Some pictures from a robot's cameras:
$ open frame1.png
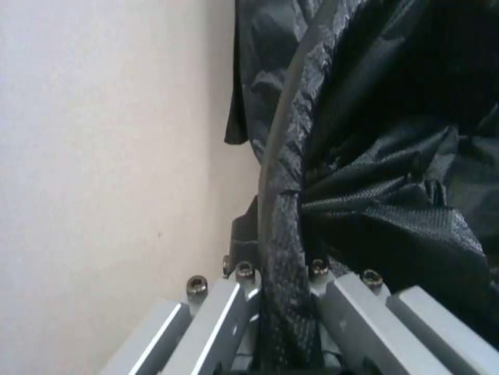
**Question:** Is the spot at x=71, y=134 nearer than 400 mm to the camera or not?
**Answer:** Yes

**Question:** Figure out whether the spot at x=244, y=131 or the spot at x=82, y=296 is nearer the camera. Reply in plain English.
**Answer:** Of the spot at x=82, y=296 and the spot at x=244, y=131, the shallower in depth is the spot at x=244, y=131.

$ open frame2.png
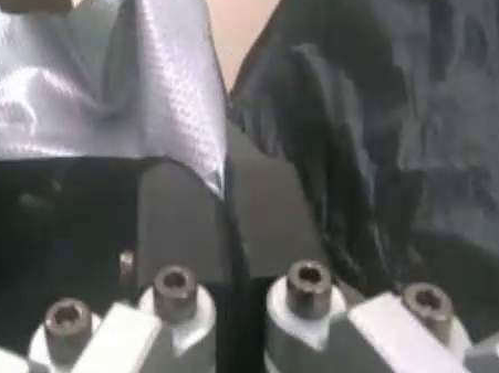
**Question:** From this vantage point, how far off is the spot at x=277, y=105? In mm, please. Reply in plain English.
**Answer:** From where the picture was taken, the spot at x=277, y=105 is about 372 mm away.

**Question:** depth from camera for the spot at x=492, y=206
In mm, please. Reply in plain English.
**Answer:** From the viewpoint of this photo, the spot at x=492, y=206 is 339 mm away.

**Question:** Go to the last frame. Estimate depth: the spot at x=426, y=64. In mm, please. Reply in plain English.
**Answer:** The camera sees the spot at x=426, y=64 at a depth of 354 mm.

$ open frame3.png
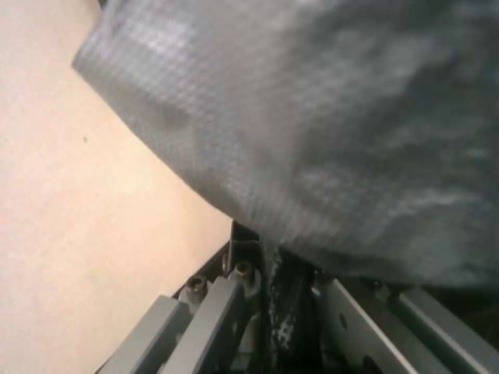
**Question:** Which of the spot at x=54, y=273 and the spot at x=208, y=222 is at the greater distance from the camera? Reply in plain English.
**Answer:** For the spot at x=54, y=273 versus the spot at x=208, y=222, the deeper object is the spot at x=208, y=222.

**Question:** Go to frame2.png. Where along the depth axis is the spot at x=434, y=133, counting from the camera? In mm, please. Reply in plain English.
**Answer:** The z-distance from the camera to the spot at x=434, y=133 is 348 mm.

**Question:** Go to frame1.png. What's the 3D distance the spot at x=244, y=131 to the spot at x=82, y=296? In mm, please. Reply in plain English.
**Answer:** The estimated distance from the spot at x=82, y=296 to the spot at x=244, y=131 is 286 mm.

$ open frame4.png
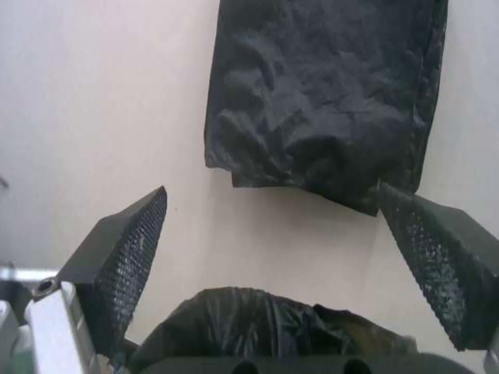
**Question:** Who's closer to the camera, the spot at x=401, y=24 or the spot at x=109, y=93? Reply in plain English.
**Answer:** In the depth comparison of the spot at x=401, y=24 and the spot at x=109, y=93, the closer one is the spot at x=401, y=24.

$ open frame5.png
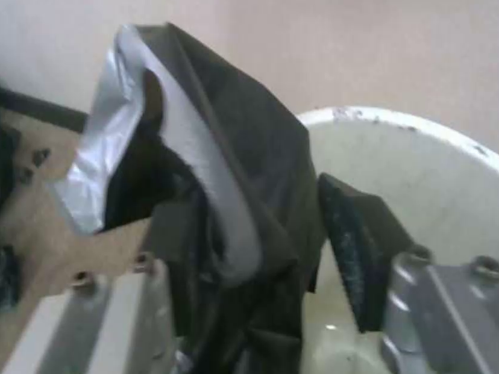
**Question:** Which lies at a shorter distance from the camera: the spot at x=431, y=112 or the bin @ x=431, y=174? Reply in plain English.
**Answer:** Of the spot at x=431, y=112 and the bin @ x=431, y=174, the camera is closer to the bin @ x=431, y=174.

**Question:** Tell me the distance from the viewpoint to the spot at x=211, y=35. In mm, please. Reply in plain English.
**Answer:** The depth at the spot at x=211, y=35 is 401 mm.

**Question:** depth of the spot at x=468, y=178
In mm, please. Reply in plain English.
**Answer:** From the lens, the spot at x=468, y=178 is about 219 mm away.

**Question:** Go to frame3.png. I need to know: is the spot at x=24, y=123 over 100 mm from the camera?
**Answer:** Yes

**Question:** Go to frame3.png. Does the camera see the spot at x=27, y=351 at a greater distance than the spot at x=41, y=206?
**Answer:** Yes

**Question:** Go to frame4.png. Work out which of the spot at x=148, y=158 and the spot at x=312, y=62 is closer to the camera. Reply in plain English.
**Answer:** Comparing the spot at x=148, y=158 with the spot at x=312, y=62, the nearer to the camera is the spot at x=312, y=62.

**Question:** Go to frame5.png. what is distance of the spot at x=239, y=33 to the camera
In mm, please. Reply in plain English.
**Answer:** The photo places the spot at x=239, y=33 at a depth of 384 mm.

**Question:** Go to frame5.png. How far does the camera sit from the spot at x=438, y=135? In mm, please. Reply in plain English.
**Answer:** In camera coordinates, the spot at x=438, y=135 has a depth of 217 mm.

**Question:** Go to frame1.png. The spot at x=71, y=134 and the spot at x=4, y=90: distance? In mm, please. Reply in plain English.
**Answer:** The Euclidean distance from the spot at x=71, y=134 to the spot at x=4, y=90 measures 63 mm.

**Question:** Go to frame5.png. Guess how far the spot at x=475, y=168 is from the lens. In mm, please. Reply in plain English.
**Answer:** The spot at x=475, y=168 has a depth from the camera of 211 mm.

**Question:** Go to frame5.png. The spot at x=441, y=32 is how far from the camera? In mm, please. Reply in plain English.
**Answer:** Seen from the camera, the spot at x=441, y=32 lies at a depth of 296 mm.

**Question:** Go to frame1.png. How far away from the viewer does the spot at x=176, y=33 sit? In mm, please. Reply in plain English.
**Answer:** The distance between the lens and the spot at x=176, y=33 is 300 mm.

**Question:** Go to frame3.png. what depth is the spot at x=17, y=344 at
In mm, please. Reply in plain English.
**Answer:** From the lens, the spot at x=17, y=344 is about 387 mm away.

